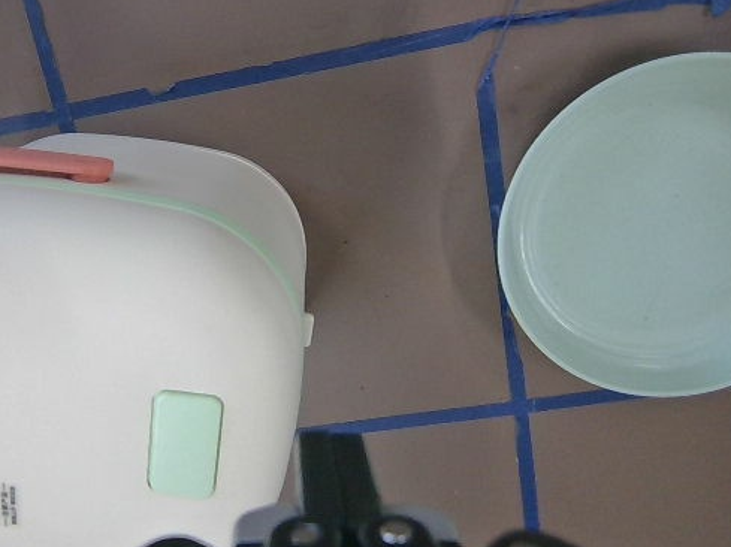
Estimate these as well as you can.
The physical width of the pale green button located at (187, 419) comes out to 2.6 cm.
